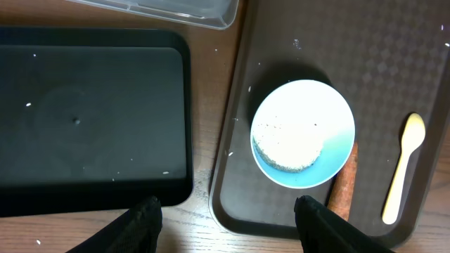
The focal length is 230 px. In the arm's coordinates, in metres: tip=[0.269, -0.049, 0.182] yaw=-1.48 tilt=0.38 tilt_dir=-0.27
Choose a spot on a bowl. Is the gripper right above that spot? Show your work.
Bowl: at (338, 133)
Where the gripper would land: (204, 138)
Gap right in the picture ≈ 0.158 m
Gap up in the picture ≈ 0.010 m
Picture right, in the arm's axes = (cos(yaw), sin(yaw)) = (cos(-1.48), sin(-1.48)) = (0.091, -0.996)
Picture up, in the arm's axes = (-sin(yaw), cos(yaw)) = (0.996, 0.091)
Move = gap right · picture right + gap up · picture up = 0.158 · (0.091, -0.996) + 0.010 · (0.996, 0.091) = (0.024, -0.156) m
Target = tip + move = (0.269, -0.049) + (0.024, -0.156) = (0.293, -0.205) m
Distance to move = √(0.024² + (-0.156)²) = 0.158 m
Lined up (within 0.02 m)? 0.158 ≥ 0.02, so no
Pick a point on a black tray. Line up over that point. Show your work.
Black tray: at (91, 105)
Where the gripper would land: (204, 138)
Gap right in the picture ≈ -0.129 m
Gap up in the picture ≈ 0.041 m
Picture right, in the arm's axes = (cos(yaw), sin(yaw)) = (cos(-1.48), sin(-1.48)) = (0.091, -0.996)
Picture up, in the arm's axes = (-sin(yaw), cos(yaw)) = (0.996, 0.091)
Move = gap right · picture right + gap up · picture up = -0.129 · (0.091, -0.996) + 0.041 · (0.996, 0.091) = (0.029, 0.132) m
Target = tip + move = (0.269, -0.049) + (0.029, 0.132) = (0.298, 0.083) m
Distance to move = √(0.029² + 0.132²) = 0.135 m
Lined up before moving (within 0.02 m)? 0.135 ≥ 0.02, so no
